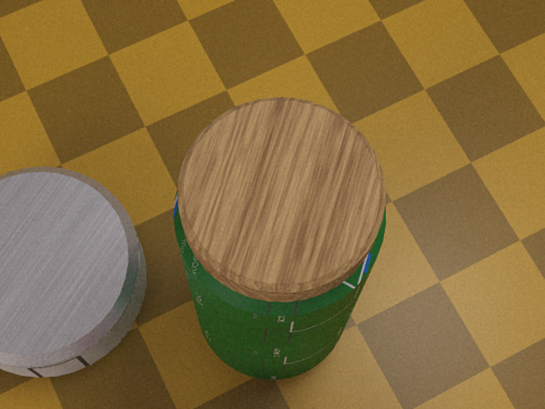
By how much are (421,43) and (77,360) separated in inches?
8.74

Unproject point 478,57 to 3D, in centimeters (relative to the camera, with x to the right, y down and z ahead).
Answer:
(10.0, -7.2, 44.0)

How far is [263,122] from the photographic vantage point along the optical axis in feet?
0.863

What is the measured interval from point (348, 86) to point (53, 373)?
0.190m

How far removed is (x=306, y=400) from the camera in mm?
383

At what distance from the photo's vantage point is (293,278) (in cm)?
24.7

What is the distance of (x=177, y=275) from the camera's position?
0.400m

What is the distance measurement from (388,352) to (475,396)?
41 mm

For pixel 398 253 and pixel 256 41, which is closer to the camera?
pixel 398 253

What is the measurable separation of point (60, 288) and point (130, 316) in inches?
1.30

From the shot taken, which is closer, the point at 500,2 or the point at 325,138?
the point at 325,138

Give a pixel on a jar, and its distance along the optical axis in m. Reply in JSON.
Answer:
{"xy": [278, 232], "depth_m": 0.252}

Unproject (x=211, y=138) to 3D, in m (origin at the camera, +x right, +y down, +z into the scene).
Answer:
(-0.018, -0.019, 0.261)

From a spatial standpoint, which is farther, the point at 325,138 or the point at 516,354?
the point at 516,354

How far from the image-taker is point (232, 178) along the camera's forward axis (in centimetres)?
25.7

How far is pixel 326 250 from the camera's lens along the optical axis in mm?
250

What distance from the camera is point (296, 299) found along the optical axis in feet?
0.844

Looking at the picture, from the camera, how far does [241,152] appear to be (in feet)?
0.852
